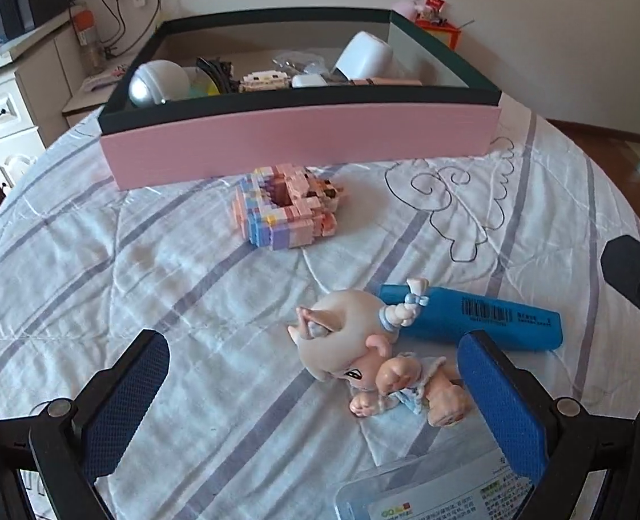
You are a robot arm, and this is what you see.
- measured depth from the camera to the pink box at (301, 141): 9 inches.
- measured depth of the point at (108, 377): 3 inches.
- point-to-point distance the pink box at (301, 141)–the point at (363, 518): 8 inches.
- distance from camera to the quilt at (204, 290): 7 inches.
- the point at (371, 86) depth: 8 inches.
